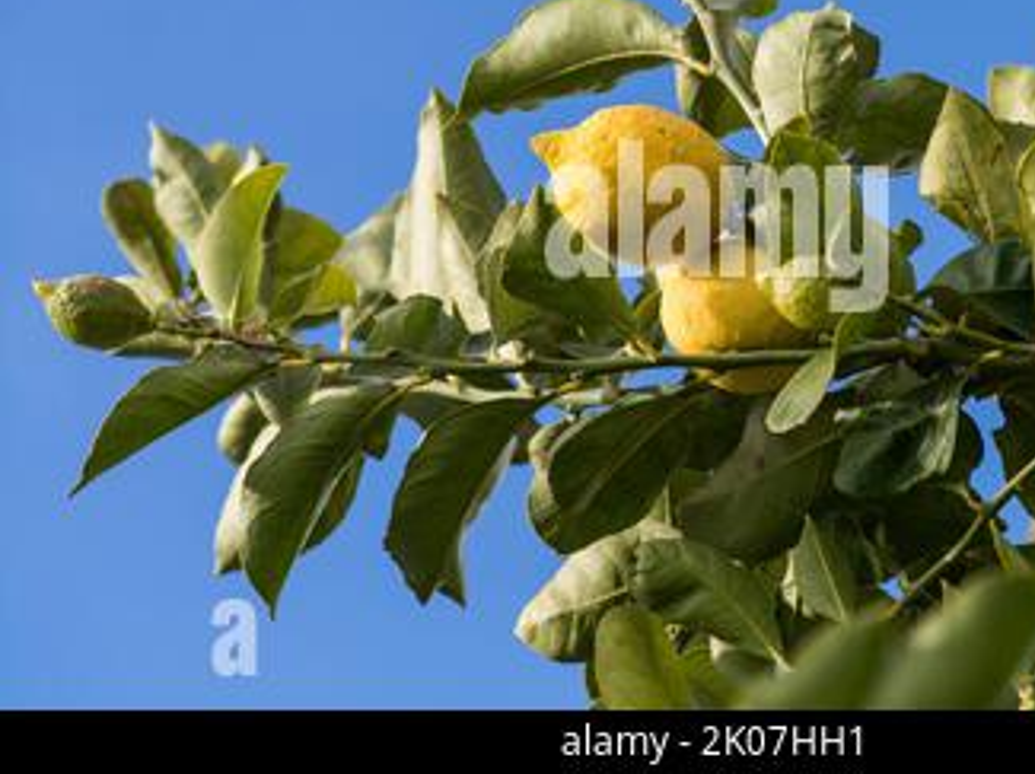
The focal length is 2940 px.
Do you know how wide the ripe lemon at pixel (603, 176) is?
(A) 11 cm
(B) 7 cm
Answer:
(B) 7 cm
